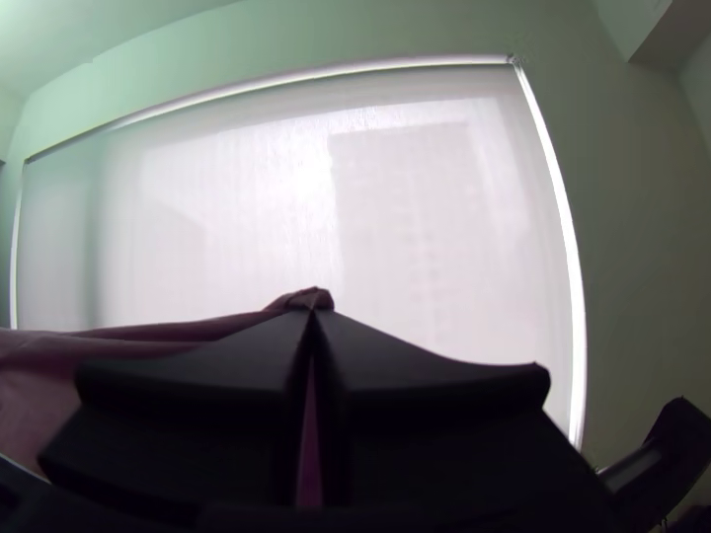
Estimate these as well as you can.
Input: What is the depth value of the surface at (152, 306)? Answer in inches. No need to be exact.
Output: 31 inches
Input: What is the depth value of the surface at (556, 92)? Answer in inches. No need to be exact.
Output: 31 inches
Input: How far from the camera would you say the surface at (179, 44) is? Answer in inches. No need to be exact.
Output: 34 inches
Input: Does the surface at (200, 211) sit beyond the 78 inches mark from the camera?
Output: Nope
